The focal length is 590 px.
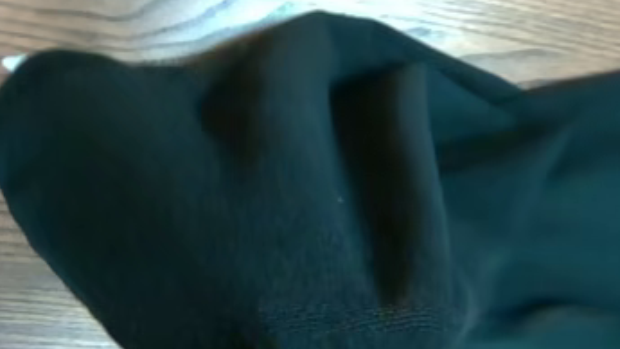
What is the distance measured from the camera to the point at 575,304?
39.3 cm

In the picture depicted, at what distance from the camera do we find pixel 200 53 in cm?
31.8

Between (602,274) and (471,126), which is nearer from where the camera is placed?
(471,126)

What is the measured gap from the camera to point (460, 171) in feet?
1.149

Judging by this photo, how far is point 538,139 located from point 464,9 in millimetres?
93

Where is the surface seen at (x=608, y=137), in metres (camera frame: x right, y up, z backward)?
(0.198, 0.024, -0.383)

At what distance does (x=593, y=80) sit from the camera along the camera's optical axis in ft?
1.249

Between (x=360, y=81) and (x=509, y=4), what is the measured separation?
111mm

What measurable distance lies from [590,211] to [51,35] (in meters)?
0.342

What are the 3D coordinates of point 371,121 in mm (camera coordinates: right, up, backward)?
(34, 29, -324)

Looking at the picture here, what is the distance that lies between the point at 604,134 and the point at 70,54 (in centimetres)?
32.8

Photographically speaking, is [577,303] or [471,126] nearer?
[471,126]

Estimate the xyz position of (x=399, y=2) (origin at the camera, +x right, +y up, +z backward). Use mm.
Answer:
(53, 101, -342)

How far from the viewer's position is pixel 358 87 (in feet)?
1.096

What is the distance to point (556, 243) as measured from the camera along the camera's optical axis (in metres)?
0.379

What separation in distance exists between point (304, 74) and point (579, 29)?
193 mm

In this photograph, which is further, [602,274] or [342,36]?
[602,274]

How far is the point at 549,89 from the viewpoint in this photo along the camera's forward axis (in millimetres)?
373

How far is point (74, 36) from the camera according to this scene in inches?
11.89

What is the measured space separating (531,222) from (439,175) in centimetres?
7.6

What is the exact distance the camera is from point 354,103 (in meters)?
0.330
